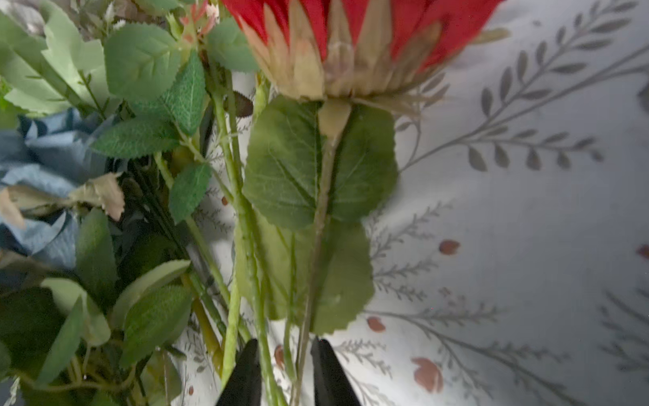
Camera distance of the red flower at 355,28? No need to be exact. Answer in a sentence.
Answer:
The red flower at 355,28 has a depth from the camera of 0.08 m.
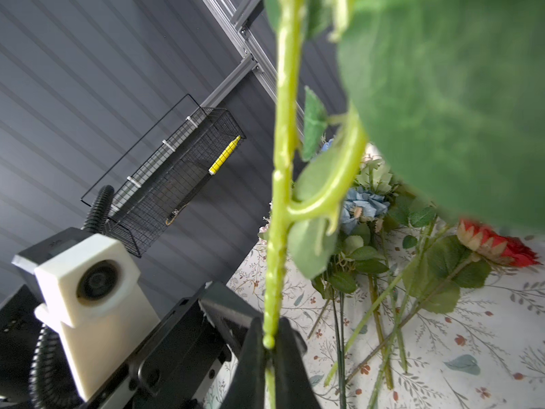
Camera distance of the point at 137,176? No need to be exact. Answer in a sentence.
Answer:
The point at 137,176 has a depth from the camera of 0.60 m.
